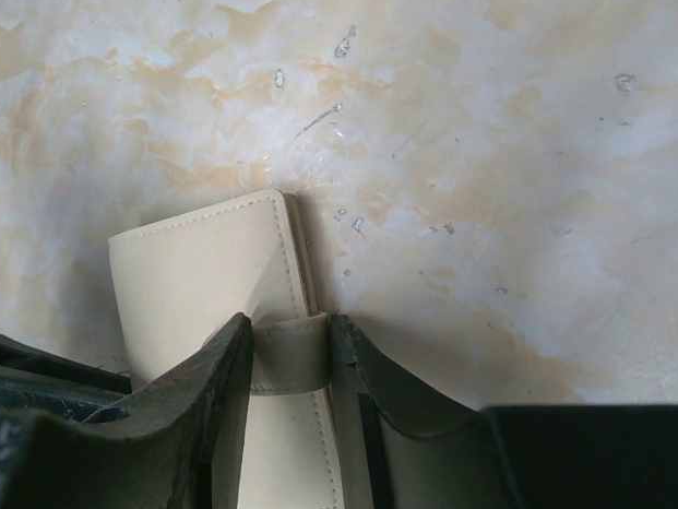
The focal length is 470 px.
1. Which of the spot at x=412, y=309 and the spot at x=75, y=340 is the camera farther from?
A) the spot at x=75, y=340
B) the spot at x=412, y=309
A
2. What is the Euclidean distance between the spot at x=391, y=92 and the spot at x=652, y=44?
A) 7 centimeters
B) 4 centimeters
A
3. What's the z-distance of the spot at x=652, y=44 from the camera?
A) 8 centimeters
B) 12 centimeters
B
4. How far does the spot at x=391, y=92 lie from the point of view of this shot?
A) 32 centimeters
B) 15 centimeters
B
